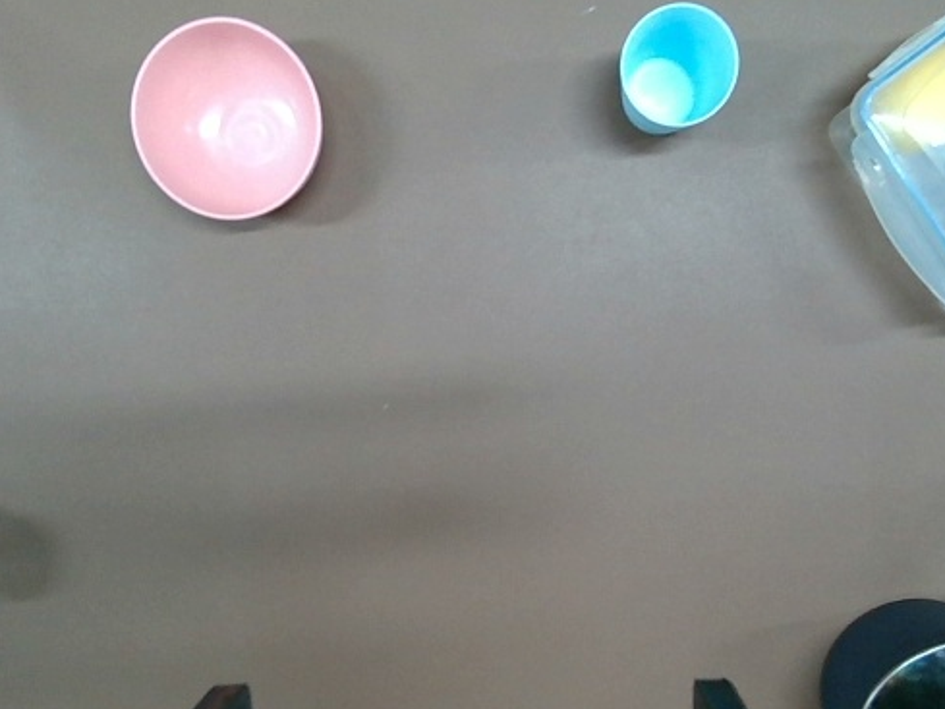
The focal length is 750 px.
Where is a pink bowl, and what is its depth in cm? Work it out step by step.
Pixel: (227, 126)
Opposite edges: (227, 18), (227, 219)
Size in the image = 219 - 18 = 201 px
Physical size ≈ 13.7 cm
Distance from the camera = focal length · physical size / size in the image = 750 · 13.7 / 201 = 51.1 cm
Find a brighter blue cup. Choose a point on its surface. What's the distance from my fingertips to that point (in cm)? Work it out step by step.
Where the fingertips would meet: pixel (477, 690), depth ≈ 16.4 cm
Brighter blue cup: pixel (679, 56), depth ≈ 53.8 cm
Ahead = object depth - fingertip depth = 53.8 - 16.4 = 37.4 cm
Right of the fingertips ≈ 12.1 cm
Down from the fingertips ≈ -32.1 cm
Distance = √(ahead² + right² + down²) = √(37.4² + 12.1² + (-32.1)²) = 50.8 cm
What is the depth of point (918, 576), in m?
0.63
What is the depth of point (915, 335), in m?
0.59
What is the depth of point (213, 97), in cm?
54.9
